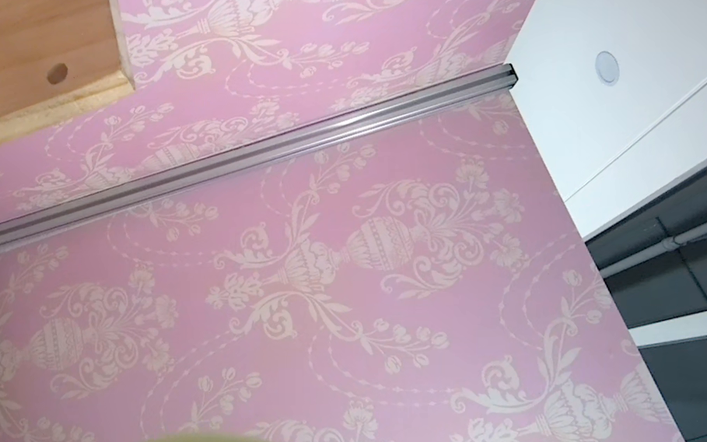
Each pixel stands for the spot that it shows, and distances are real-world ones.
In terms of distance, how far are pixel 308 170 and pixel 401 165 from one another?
15.0cm

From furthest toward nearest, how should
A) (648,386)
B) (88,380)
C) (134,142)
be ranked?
(648,386) → (88,380) → (134,142)

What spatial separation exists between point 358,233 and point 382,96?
0.214m

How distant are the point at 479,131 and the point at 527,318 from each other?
0.279m

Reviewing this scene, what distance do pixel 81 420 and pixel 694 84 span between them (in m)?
2.331

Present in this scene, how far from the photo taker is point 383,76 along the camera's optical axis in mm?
837

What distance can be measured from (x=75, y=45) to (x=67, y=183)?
708 millimetres

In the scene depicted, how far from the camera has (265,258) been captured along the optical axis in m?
0.858

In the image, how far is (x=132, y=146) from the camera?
0.738 m

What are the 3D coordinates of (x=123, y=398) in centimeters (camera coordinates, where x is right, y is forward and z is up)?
(-36.3, 78.2, -26.8)

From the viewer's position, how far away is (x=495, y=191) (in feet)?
2.992

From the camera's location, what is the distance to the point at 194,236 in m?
0.859

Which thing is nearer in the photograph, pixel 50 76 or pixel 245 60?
pixel 50 76

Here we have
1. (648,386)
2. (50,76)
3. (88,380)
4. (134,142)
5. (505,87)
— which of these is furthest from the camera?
(505,87)

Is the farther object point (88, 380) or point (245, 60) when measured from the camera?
point (88, 380)

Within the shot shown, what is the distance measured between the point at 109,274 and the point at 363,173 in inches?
18.09

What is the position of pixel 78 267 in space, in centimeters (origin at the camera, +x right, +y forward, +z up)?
(-47.4, 82.9, -7.9)

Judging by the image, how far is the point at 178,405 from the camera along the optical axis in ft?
2.582

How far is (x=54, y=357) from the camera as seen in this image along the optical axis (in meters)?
0.786

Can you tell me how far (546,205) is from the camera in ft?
2.988

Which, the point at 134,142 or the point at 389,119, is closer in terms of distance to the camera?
the point at 134,142

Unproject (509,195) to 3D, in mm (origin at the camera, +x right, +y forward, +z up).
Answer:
(221, 911, 39)

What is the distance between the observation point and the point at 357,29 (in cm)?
69.8
